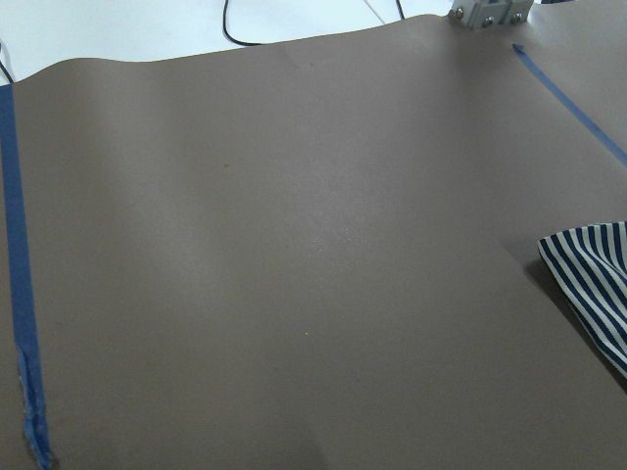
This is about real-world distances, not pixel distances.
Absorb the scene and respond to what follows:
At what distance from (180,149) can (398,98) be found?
6.50 inches

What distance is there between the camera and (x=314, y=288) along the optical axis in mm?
246

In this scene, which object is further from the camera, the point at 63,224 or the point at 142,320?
the point at 63,224

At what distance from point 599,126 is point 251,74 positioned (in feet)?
0.885

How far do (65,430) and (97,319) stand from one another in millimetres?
51

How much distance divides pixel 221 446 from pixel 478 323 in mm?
144

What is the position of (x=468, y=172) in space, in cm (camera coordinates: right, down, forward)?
(10.4, -4.4, 30.8)

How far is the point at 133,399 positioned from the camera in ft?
0.674

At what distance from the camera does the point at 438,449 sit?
0.677ft

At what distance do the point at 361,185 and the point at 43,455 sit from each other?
216 millimetres

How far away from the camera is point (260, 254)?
0.255 m

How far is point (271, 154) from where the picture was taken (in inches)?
11.78

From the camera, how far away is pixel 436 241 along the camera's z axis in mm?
272

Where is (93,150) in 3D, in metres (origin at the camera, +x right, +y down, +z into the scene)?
(-0.138, -0.055, 0.284)

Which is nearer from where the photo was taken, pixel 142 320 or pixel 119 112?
pixel 142 320

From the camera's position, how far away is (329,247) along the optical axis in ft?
0.862

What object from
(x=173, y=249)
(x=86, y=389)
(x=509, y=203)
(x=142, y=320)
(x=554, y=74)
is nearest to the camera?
(x=86, y=389)

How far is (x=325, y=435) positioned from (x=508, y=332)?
113mm

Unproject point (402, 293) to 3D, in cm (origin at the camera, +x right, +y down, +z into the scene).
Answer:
(4.8, 3.1, 25.0)

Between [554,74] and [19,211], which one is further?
[554,74]

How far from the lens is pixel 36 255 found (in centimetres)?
24.0

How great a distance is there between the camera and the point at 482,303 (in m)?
0.252

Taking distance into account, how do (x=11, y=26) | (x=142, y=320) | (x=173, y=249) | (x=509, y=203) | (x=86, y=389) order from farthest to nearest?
(x=11, y=26)
(x=509, y=203)
(x=173, y=249)
(x=142, y=320)
(x=86, y=389)
